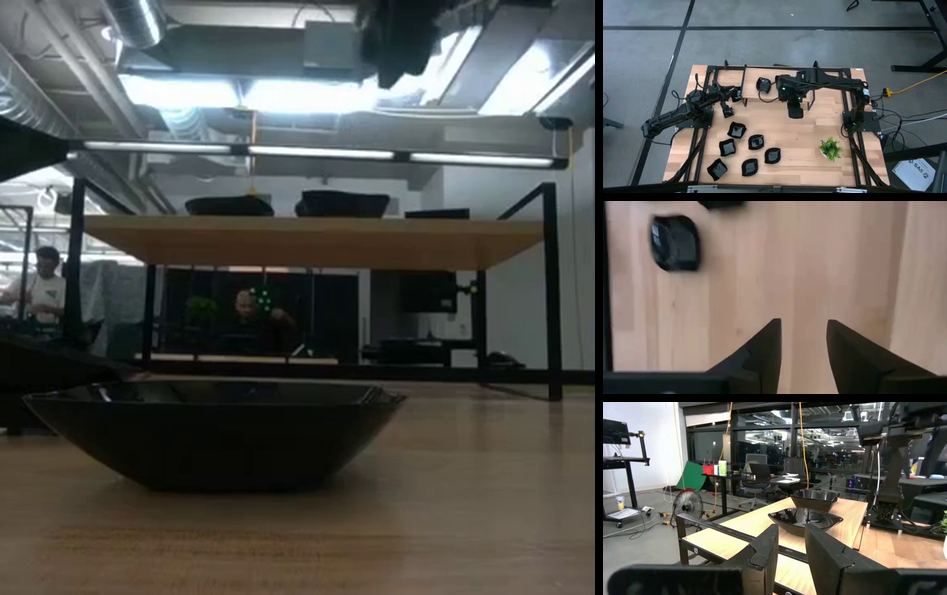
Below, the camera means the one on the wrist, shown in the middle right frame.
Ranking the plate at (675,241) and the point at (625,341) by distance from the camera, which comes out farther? Looks like the point at (625,341).
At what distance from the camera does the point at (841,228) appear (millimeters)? Estimated at 322 millimeters.
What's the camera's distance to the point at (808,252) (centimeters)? Roughly 33.4 centimeters.
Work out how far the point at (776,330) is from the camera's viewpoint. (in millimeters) Looks like 91 millimeters.
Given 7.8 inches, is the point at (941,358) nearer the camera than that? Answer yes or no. no
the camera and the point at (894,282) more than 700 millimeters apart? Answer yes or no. no
